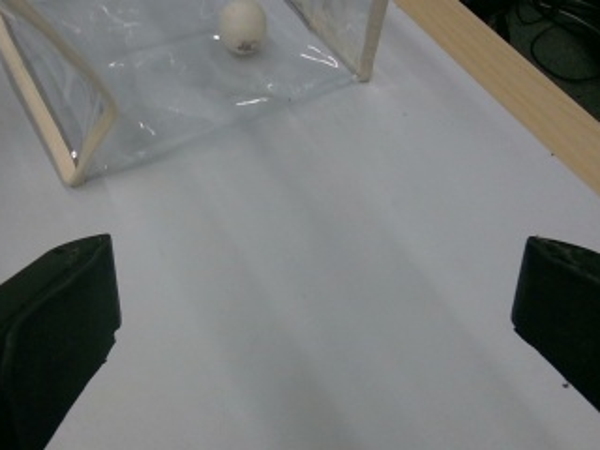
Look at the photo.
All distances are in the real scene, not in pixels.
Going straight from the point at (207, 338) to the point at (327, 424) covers 7.9 cm.
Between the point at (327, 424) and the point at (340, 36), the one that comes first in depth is the point at (327, 424).
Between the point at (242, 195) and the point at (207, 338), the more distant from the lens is the point at (242, 195).
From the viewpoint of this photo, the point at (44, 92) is 28.9 cm away.
